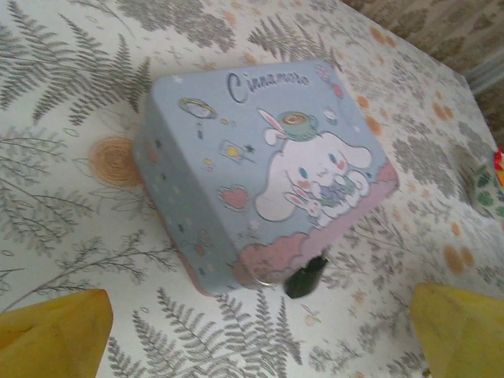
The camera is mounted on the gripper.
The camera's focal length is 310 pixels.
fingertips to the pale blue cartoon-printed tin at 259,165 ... 10.0 cm
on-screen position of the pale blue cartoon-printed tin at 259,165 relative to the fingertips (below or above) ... above
